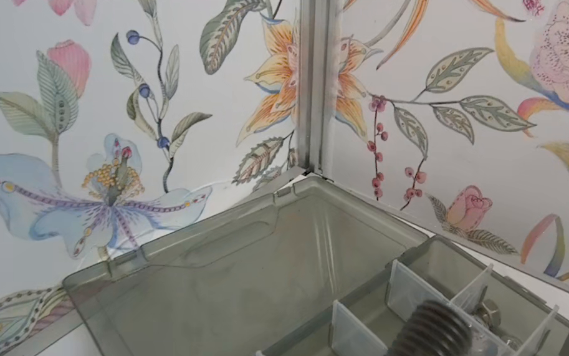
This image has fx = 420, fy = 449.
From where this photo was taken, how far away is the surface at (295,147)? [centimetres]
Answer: About 65.2 cm from the camera.
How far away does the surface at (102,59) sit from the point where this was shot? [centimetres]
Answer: 40.9 cm, roughly.
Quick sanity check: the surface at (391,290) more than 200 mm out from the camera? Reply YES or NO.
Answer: YES
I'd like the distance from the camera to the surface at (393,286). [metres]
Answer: Roughly 0.376 m.
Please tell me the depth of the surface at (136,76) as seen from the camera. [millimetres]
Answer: Estimated at 437 mm.
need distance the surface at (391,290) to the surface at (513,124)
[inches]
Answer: It comes to 9.6 in.
